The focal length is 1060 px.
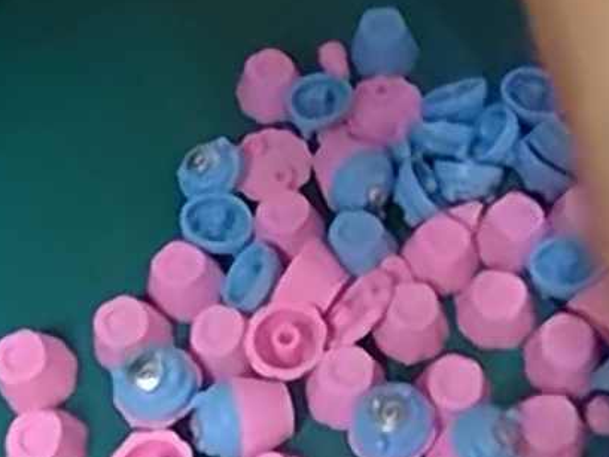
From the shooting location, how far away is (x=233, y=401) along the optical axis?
25.7cm

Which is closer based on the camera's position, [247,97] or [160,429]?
[160,429]

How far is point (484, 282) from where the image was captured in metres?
0.27

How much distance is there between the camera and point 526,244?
0.28m

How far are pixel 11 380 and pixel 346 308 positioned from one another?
86 mm

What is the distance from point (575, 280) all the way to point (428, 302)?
3.8 cm

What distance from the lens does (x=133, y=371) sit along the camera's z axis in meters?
0.26

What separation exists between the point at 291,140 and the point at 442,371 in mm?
86

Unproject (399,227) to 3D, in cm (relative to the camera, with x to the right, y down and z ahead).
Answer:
(2.6, 0.0, 28.9)

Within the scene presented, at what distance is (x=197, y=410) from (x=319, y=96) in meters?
0.10

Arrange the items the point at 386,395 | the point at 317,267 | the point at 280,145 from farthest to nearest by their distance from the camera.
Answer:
the point at 280,145 > the point at 317,267 > the point at 386,395

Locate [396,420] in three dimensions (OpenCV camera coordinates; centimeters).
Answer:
(2.1, 4.5, 24.6)

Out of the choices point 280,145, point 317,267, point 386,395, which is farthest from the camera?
point 280,145

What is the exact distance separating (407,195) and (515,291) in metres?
0.04

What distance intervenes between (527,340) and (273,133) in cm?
9.5

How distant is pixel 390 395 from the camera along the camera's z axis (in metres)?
0.25

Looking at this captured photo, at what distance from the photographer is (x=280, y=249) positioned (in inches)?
11.17

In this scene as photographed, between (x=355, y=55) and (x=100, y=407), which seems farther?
(x=355, y=55)

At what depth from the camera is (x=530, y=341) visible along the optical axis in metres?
0.27

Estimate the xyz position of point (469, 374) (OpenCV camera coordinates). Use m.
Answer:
(0.041, 0.036, 0.259)

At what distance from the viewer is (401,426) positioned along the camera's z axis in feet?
0.81

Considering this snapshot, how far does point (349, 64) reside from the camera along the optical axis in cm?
32.0

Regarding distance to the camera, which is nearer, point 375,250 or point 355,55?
point 375,250
